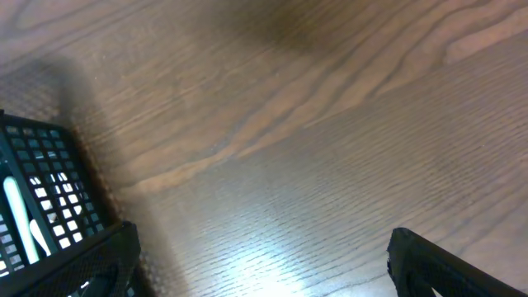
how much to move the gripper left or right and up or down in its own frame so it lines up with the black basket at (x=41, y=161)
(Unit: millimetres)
Go 201 mm left and 41 mm down.
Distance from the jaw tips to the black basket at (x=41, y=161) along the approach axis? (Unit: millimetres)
141 mm in the pointing direction.
